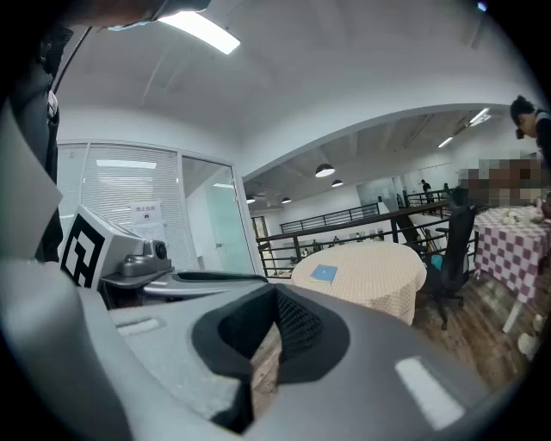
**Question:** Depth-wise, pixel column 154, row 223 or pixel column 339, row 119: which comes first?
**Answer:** pixel column 154, row 223

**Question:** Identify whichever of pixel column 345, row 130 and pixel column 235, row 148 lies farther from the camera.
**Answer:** pixel column 235, row 148

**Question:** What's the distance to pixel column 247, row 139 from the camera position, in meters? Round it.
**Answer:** 2.5 m

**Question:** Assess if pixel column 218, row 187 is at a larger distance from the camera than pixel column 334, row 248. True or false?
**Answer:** true

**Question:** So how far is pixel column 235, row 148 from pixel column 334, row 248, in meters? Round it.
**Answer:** 2.6 m

